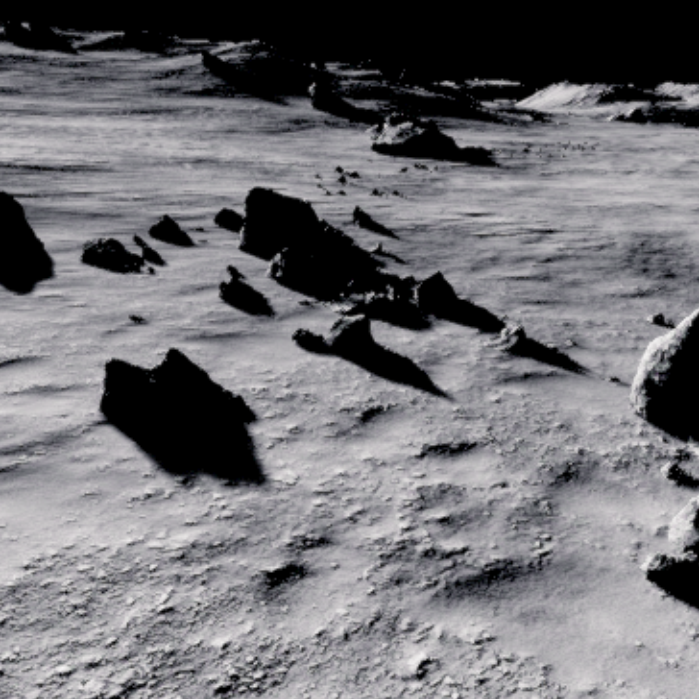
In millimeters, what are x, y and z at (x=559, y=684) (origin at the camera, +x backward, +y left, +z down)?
(-2872, -1087, 1743)

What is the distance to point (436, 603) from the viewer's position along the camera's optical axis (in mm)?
3510

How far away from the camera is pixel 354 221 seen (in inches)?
720

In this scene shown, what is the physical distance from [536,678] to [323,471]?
2638mm

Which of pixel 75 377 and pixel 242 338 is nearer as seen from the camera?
pixel 75 377

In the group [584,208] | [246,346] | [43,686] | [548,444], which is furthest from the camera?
[584,208]

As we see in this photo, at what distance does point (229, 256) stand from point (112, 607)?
1097cm

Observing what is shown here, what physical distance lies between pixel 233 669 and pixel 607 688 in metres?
1.94

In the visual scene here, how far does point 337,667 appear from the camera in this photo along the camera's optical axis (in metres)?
3.04

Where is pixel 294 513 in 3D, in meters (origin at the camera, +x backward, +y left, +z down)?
(-4.51, 0.39, 1.22)

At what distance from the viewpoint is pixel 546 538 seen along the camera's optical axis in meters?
4.19

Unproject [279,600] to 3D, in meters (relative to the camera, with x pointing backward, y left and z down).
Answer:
(-3.57, 0.41, 1.49)

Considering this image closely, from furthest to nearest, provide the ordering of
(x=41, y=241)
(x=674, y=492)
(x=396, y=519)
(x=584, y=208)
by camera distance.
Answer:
(x=584, y=208)
(x=41, y=241)
(x=674, y=492)
(x=396, y=519)

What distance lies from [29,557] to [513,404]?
4.69 metres

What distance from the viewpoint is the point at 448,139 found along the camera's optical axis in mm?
44241

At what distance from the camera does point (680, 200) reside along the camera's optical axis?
26.0 m

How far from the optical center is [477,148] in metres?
49.4

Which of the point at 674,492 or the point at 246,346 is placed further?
the point at 246,346

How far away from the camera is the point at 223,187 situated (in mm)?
24063

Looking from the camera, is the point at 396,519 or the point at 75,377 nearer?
the point at 396,519

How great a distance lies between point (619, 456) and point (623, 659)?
9.31 feet

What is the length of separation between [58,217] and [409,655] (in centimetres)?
1671

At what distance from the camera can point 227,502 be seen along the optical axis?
4671mm
